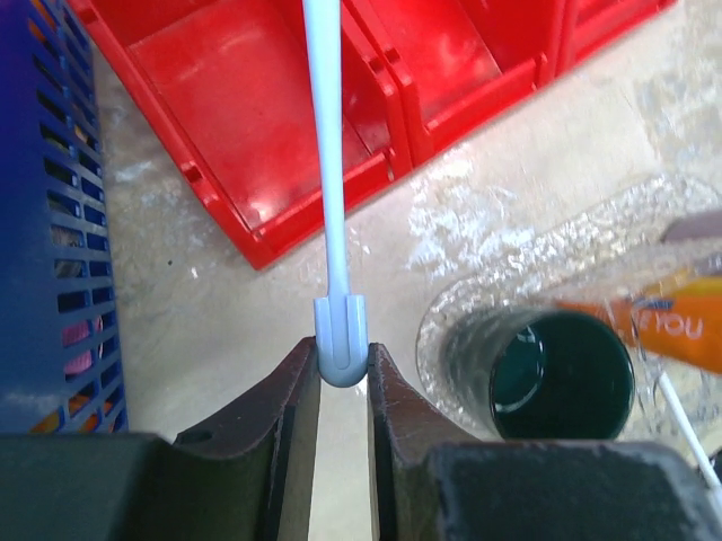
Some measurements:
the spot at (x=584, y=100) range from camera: 0.341 meters.
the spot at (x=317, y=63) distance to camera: 0.141 meters.
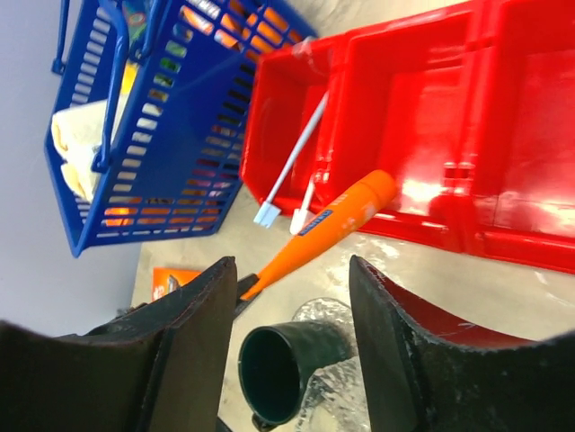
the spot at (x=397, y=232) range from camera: 0.315 meters.
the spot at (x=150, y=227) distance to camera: 0.462 meters.
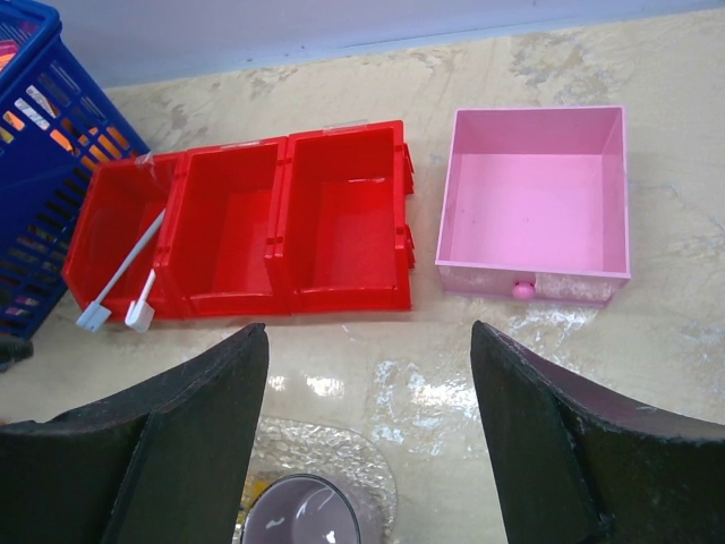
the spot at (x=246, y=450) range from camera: 0.124 meters.
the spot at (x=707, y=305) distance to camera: 0.382 meters.
